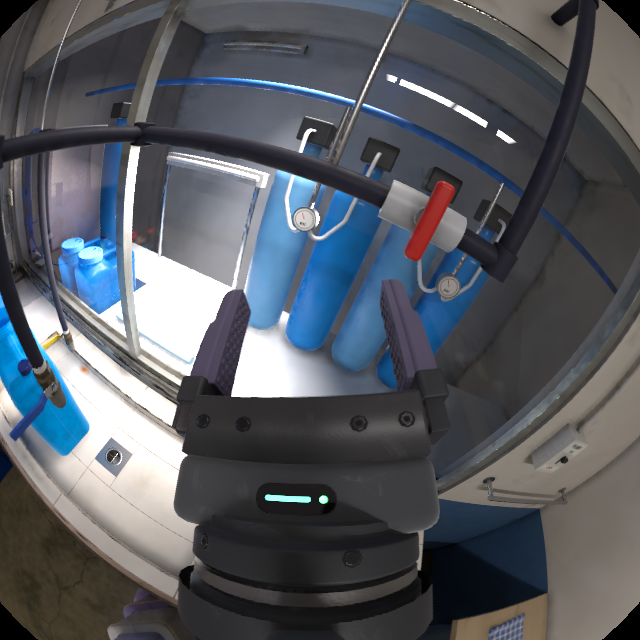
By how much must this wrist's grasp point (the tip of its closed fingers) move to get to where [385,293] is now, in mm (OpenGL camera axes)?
(34, 0, 15)

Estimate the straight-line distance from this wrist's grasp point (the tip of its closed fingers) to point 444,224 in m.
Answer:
0.160

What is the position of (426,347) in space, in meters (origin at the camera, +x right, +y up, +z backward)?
(0.040, -0.010, -0.090)

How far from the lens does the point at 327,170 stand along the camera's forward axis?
0.705 feet

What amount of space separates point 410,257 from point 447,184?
2.78 inches

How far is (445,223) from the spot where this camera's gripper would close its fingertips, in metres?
0.161

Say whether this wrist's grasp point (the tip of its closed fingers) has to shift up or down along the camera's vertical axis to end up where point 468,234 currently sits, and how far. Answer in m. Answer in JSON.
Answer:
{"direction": "up", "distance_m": 0.071}

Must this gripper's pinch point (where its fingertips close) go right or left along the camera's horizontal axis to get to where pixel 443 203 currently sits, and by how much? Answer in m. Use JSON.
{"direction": "right", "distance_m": 0.102}

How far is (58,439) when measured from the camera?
0.403 metres

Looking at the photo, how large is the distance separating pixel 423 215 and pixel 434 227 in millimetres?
13

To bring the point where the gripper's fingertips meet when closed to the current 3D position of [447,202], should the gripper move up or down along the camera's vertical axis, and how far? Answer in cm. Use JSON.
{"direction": "up", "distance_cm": 8.2}

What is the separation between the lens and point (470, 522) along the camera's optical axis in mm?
826

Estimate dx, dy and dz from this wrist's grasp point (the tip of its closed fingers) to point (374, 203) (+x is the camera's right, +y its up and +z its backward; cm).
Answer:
(5.6, 9.9, -9.5)

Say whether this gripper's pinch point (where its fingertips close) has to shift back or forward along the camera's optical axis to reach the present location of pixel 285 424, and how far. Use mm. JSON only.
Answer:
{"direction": "back", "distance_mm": 65}

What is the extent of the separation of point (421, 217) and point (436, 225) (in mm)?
14

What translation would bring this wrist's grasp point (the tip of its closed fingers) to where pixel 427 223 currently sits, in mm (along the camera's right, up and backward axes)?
(91, 66, -57)

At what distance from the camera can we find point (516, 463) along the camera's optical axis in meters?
0.533

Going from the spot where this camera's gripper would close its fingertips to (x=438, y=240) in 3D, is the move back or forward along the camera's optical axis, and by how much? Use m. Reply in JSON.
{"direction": "forward", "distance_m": 0.090}

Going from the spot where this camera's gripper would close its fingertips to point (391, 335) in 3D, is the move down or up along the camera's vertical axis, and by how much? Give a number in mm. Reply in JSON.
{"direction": "down", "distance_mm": 19}

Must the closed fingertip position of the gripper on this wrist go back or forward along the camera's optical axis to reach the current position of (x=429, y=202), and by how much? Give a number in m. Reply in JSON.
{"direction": "forward", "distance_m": 0.051}
